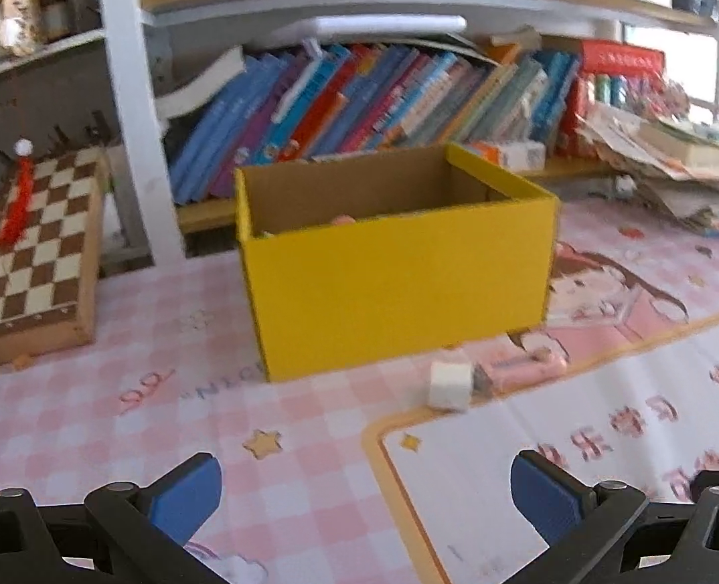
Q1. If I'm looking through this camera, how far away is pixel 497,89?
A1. 695 millimeters

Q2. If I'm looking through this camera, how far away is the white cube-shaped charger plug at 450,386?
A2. 326 millimeters

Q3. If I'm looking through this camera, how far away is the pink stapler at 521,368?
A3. 350 millimeters

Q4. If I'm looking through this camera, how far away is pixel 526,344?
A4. 399 millimeters

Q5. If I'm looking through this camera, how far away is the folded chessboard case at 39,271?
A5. 440 millimeters

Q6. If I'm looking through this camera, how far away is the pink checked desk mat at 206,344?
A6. 431 millimeters

